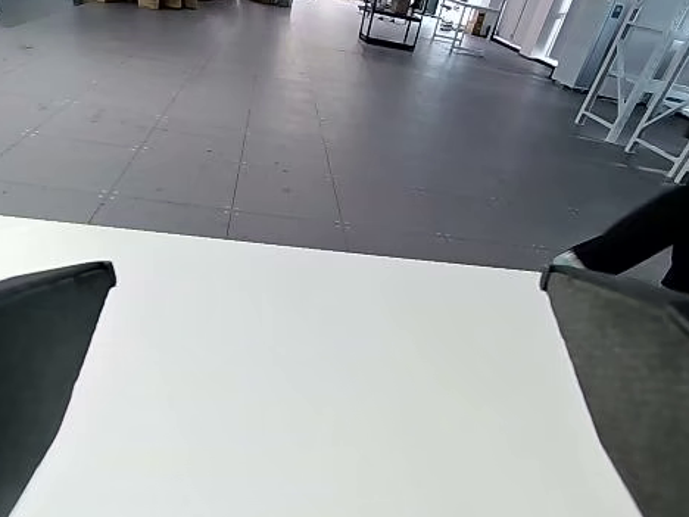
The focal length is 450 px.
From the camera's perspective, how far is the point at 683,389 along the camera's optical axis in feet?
0.207

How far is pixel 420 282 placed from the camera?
0.445m

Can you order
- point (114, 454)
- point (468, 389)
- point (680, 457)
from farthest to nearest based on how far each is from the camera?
point (468, 389) → point (114, 454) → point (680, 457)

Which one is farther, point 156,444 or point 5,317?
point 156,444

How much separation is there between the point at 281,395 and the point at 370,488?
80 mm

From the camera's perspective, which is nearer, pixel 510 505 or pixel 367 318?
pixel 510 505

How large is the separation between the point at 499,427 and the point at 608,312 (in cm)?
27.3

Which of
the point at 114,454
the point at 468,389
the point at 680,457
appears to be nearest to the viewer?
the point at 680,457

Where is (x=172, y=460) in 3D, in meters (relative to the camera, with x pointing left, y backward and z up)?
(0.096, -0.252, -0.113)

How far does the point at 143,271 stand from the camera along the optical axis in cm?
37.0

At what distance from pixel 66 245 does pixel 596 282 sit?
0.408m

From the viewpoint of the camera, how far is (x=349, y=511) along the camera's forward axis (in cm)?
25.0

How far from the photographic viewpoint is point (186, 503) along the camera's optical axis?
0.235 m

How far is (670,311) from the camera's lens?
2.62 inches

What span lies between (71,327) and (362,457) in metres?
0.232

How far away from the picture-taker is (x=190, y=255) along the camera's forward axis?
1.320 ft

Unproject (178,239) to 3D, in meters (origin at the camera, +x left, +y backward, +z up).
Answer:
(0.157, -0.418, 0.018)

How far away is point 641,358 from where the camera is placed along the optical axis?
0.071 metres

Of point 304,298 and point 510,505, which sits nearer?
point 510,505

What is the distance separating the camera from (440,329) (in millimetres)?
395

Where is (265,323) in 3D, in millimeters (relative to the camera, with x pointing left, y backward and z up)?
(63, -354, -51)

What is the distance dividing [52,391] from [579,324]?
0.320 feet

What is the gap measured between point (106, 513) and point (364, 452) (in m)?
0.143
